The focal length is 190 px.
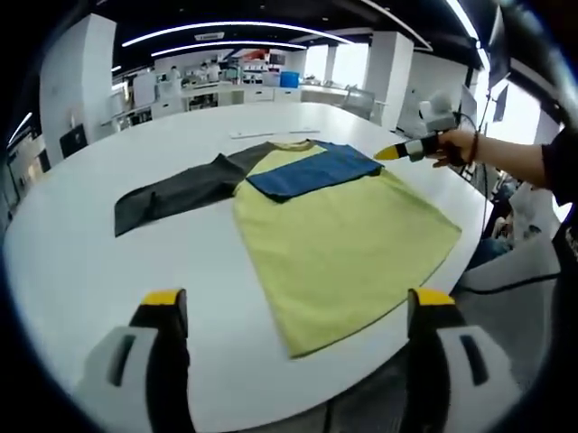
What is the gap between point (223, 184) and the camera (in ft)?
1.013

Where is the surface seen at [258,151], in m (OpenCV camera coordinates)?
(-0.089, -0.146, 0.428)

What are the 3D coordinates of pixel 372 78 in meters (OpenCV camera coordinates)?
(1.802, -3.210, 3.433)

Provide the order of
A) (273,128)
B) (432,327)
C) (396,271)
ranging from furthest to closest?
1. (273,128)
2. (396,271)
3. (432,327)

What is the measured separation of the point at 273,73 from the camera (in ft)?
7.623

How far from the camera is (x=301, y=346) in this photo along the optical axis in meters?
0.142

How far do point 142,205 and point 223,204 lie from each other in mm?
143

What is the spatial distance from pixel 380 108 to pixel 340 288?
4.127 meters

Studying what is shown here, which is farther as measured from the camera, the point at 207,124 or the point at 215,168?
the point at 207,124

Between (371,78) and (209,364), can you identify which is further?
(371,78)

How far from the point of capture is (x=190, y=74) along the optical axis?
3602mm

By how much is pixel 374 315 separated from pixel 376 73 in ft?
16.152

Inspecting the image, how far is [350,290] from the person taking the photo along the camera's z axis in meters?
0.191

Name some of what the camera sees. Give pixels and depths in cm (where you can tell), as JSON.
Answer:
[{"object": "blue sleeve", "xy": [311, 171], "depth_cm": 37.0}, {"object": "white table", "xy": [108, 262]}, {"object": "dark grey sleeve", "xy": [172, 195], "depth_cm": 27.3}]

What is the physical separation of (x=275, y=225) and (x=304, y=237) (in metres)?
0.044

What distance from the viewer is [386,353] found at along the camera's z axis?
0.135 meters

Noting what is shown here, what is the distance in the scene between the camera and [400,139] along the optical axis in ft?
2.431

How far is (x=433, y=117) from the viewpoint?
0.250m
